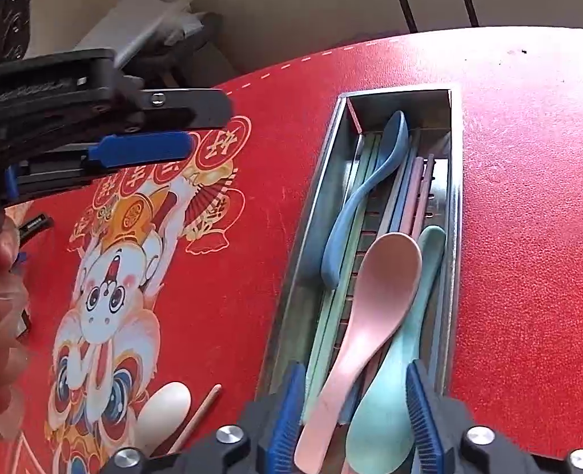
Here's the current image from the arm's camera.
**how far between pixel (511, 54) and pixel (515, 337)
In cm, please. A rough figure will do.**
About 30 centimeters.

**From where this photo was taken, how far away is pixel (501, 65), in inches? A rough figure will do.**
About 11 inches.

